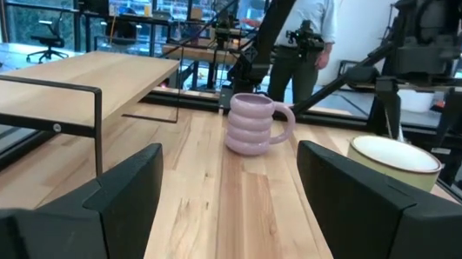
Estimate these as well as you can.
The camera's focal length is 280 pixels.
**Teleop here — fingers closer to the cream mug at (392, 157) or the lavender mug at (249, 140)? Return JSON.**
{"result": "cream mug"}

